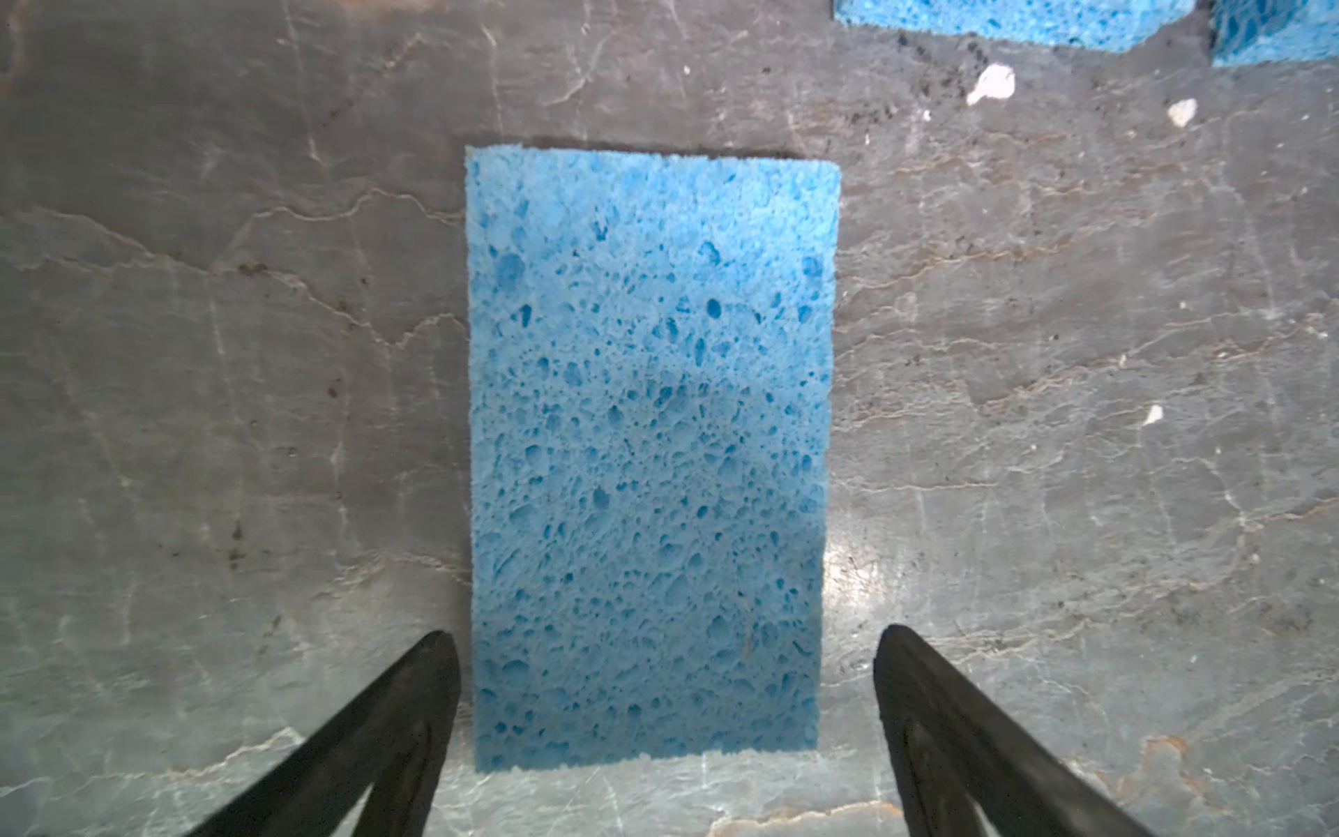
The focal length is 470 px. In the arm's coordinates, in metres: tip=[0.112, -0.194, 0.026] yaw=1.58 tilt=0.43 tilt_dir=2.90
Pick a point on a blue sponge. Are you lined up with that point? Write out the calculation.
Blue sponge: pixel (653, 268)
Where the gripper would land: (661, 648)
Gap right in the image ≈ -0.002 m
Gap up in the image ≈ 0.075 m
Image right, in the arm's axes = (cos(yaw), sin(yaw)) = (cos(1.58), sin(1.58)) = (-0.009, 1.000)
Image up, in the arm's axes = (-sin(yaw), cos(yaw)) = (-1.000, -0.009)
Move = gap right × image right + gap up × image up = -0.002 × (-0.009, 1.000) + 0.075 × (-1.000, -0.009) = (-0.075, -0.003) m
Target = tip + move = (0.112, -0.194) + (-0.075, -0.003) = (0.037, -0.197) m
Distance to move = √((-0.075)² + (-0.003)²) = 0.075 m
Lined up (within 0.02 m)? 0.075 ≥ 0.02, so no
